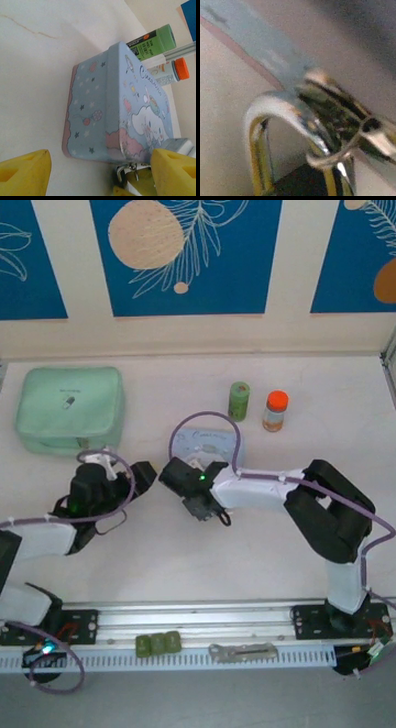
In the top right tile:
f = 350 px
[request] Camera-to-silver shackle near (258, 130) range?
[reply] around 7.6 centimetres
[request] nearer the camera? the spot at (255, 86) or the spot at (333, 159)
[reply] the spot at (333, 159)
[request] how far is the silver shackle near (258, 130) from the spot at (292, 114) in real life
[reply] around 1.3 centimetres
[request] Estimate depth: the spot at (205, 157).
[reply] around 9.2 centimetres
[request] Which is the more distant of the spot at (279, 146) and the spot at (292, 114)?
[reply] the spot at (279, 146)
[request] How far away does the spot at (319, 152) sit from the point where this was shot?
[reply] around 6.7 centimetres
